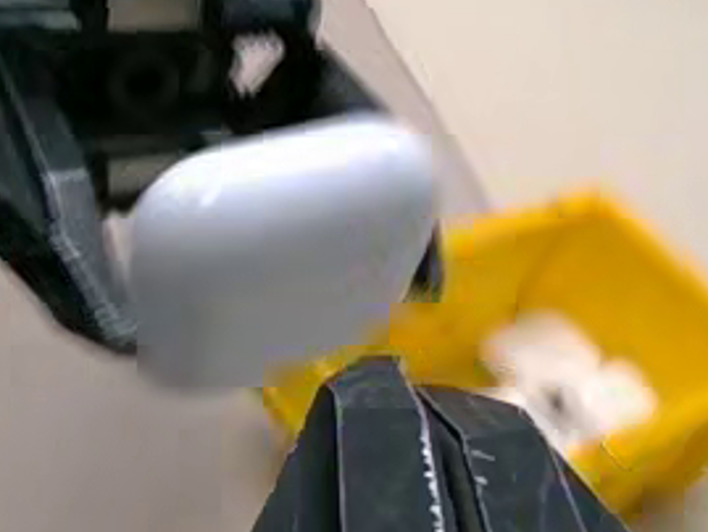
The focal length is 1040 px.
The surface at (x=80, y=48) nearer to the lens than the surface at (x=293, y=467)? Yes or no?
No
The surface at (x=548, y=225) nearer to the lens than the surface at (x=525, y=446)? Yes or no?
No
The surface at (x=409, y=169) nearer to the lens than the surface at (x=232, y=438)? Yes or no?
Yes
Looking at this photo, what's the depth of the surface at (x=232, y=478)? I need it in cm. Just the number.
37.0
